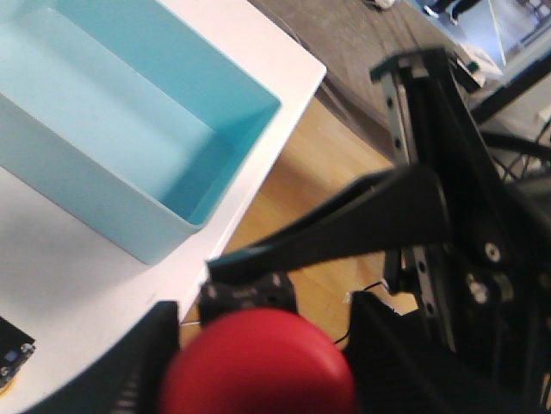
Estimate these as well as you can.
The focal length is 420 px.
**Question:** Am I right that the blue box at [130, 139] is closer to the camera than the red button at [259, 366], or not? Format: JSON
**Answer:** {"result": false}

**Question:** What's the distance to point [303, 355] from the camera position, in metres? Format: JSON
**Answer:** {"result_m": 0.093}

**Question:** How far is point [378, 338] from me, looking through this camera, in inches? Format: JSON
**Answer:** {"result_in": 3.7}

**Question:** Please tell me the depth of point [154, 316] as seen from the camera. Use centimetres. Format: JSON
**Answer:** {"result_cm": 10.3}

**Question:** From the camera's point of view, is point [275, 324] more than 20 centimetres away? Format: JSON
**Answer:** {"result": false}

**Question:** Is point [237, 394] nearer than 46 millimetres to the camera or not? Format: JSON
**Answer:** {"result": false}

